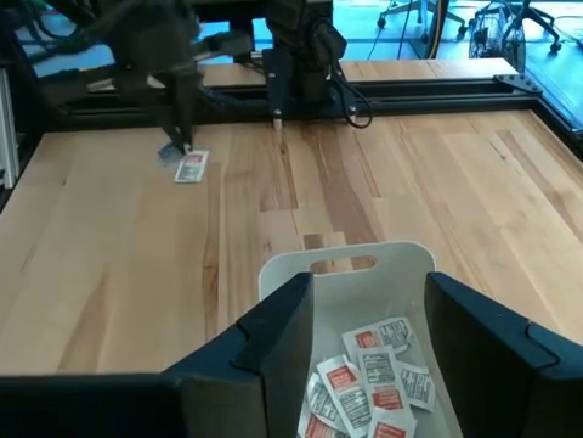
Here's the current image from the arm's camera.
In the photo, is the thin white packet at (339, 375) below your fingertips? Yes.
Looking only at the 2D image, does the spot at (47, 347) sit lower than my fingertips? Yes.
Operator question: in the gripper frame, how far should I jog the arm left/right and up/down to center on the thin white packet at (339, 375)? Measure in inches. Left: 0.4 inches, down: 6.8 inches.
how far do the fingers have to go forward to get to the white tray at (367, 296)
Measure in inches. About 8.3 inches.
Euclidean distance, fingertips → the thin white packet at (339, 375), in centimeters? About 23.1 centimeters.
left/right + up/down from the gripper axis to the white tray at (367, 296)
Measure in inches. Right: 0.6 inches, down: 5.3 inches.
